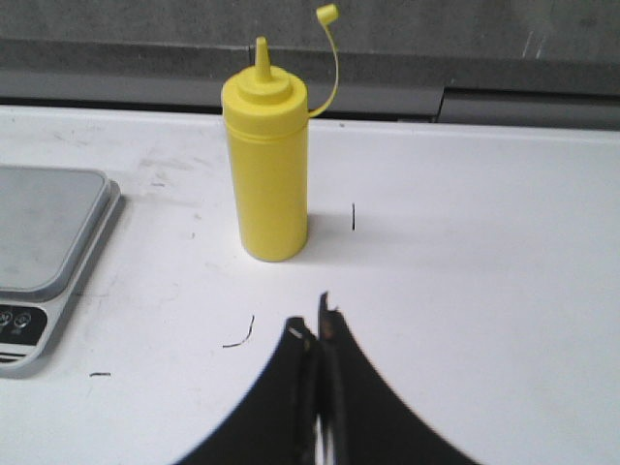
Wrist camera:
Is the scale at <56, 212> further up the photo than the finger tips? Yes.
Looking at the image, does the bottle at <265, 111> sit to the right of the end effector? No.
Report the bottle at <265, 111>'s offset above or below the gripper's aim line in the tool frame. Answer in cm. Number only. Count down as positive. -2.7
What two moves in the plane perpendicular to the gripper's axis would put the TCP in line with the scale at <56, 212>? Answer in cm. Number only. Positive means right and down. -22.7, 7.2
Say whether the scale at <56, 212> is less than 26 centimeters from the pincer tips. No.
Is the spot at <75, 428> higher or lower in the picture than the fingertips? Lower.
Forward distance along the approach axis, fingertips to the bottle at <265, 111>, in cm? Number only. 22.6
